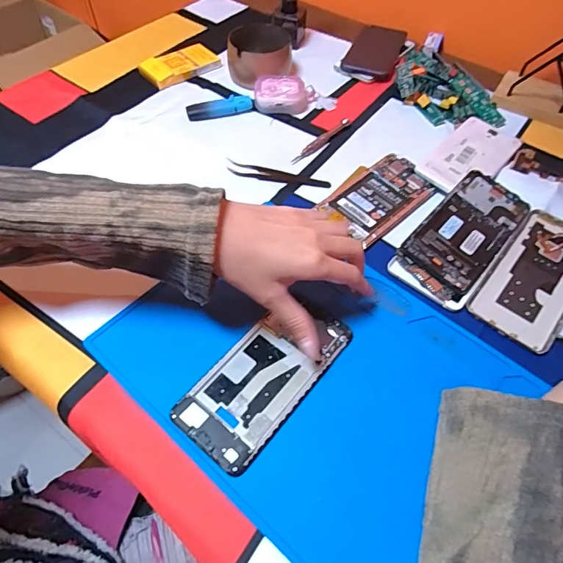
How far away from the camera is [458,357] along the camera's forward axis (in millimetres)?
362

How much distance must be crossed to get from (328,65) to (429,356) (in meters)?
0.466

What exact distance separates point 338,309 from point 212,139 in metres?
0.292

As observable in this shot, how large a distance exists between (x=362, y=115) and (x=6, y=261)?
0.444 m

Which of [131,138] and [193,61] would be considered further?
[193,61]

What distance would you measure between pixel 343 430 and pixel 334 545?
0.250ft

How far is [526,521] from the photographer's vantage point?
0.246 m

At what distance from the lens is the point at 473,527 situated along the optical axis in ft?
0.865

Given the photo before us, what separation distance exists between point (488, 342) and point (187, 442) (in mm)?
261

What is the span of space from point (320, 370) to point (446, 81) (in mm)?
462

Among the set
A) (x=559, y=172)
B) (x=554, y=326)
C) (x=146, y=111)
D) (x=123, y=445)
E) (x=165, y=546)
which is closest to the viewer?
(x=123, y=445)

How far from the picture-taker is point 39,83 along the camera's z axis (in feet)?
1.911

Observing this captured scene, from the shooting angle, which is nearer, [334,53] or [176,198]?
[176,198]

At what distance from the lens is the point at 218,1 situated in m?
0.742

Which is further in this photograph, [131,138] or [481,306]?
[131,138]

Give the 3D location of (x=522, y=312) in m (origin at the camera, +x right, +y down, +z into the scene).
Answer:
(0.217, 0.028, 0.389)

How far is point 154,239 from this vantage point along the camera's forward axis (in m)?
0.285

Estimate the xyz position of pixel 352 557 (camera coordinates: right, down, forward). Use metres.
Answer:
(0.047, 0.181, 0.282)

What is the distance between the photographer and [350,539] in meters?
0.289

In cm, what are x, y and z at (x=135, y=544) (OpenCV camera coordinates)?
(-14.5, 26.0, 42.7)

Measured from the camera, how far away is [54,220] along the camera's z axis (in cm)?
28.4

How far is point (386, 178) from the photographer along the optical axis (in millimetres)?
475

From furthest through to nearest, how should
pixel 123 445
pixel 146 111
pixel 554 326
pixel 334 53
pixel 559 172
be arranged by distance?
1. pixel 334 53
2. pixel 146 111
3. pixel 559 172
4. pixel 554 326
5. pixel 123 445
